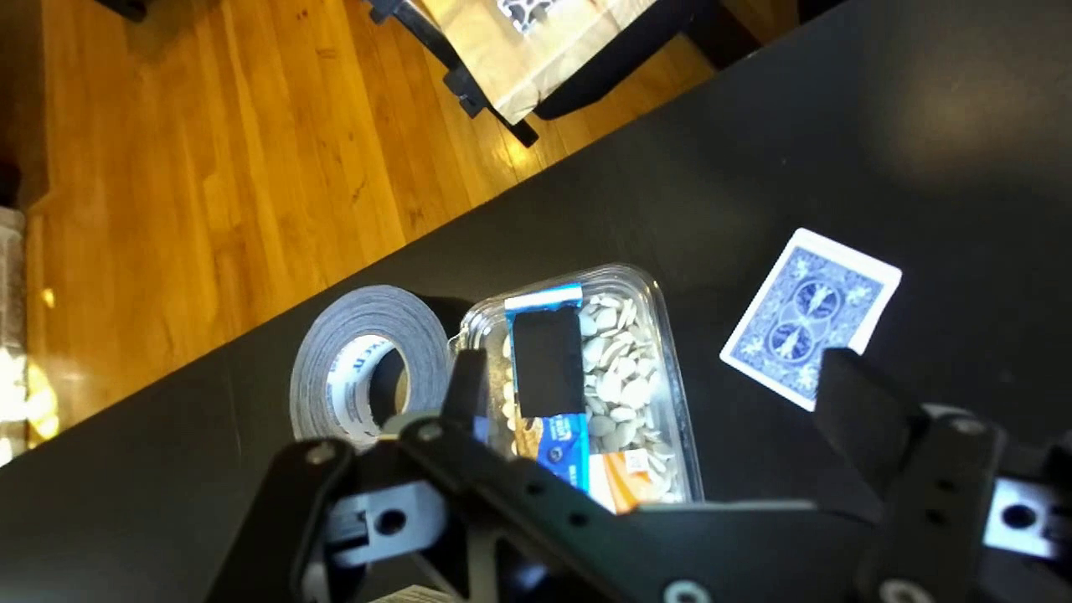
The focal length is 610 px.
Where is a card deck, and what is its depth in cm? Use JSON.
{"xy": [807, 318], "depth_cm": 38.0}
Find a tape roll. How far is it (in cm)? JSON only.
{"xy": [369, 360], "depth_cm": 51.9}
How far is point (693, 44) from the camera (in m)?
1.32
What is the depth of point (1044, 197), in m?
0.34
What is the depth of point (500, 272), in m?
0.48
